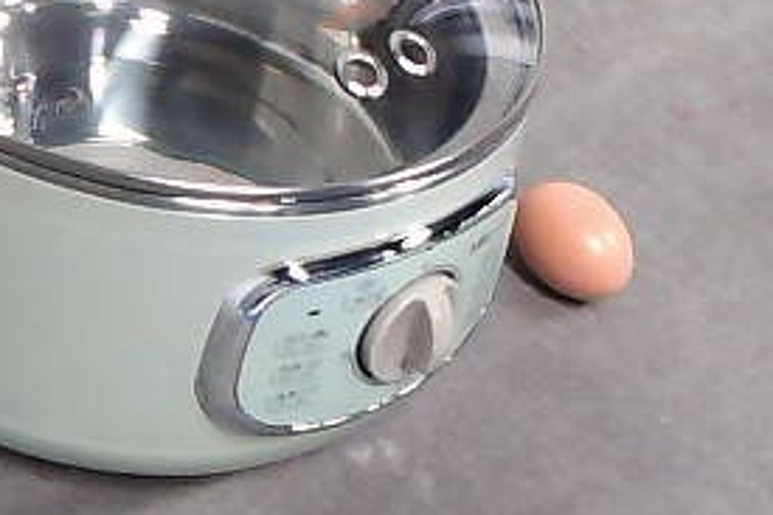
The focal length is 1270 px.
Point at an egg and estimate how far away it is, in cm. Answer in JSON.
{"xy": [574, 243], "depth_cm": 53.6}
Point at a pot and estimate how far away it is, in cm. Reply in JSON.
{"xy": [144, 66], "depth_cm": 49.5}
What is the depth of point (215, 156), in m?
0.516
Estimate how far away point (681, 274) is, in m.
0.585
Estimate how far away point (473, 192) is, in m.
0.383
